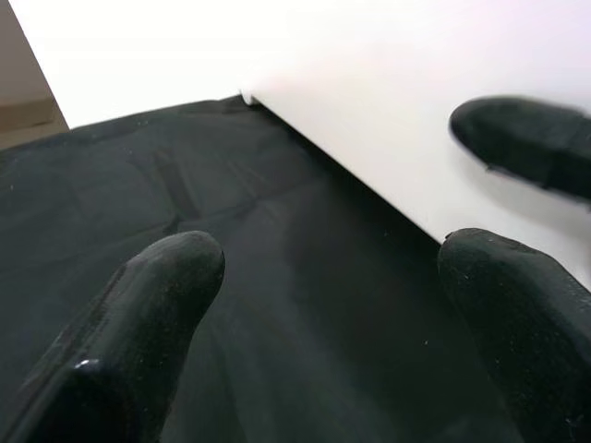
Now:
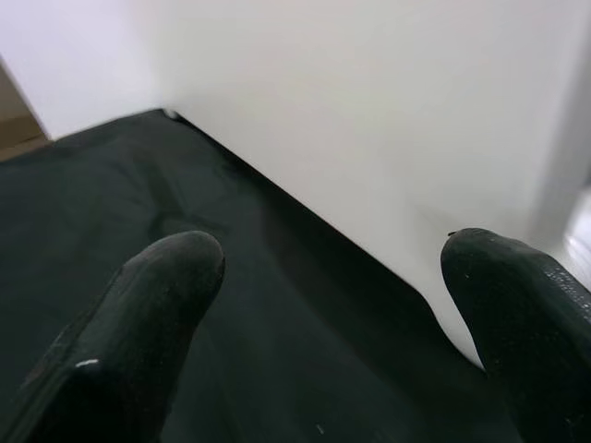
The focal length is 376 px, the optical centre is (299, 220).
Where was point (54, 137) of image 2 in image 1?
[71, 125]
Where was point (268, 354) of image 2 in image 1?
[280, 368]
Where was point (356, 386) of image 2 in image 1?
[370, 410]
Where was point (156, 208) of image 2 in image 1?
[171, 206]
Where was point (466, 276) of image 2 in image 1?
on the gripper
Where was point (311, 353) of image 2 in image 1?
[324, 372]
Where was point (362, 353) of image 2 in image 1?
[376, 376]
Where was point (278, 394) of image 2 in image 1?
[289, 411]
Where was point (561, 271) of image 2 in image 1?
on the gripper
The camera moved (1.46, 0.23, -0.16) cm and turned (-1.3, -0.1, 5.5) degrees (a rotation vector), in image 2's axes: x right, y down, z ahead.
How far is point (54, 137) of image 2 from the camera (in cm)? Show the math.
Match in image 1: (71, 125)
Lens distortion: small
Corrected for the turn = (71, 125) rotated by (1.3, 0.1, -5.5) degrees = (62, 138)
Disparity in x = 62 - 54 = 8 px, too small to triangulate
Depth by eye: about 52.0 cm
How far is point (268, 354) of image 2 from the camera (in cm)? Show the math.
Match in image 1: (280, 368)
Lens distortion: small
Corrected for the turn = (280, 368) rotated by (1.3, 0.1, -5.5) degrees = (295, 359)
Disparity in x = 295 - 268 = 27 px
Pixels from centre = 295 - 299 = -4 px
Depth = (focal length * move right - pixels from centre * move ahead) / disparity = (376 * 1.46 - (-4) * (-0.16)) / 27 = (548.96 - 0.64) / 27 = 548.32 / 27 = 20.3 cm
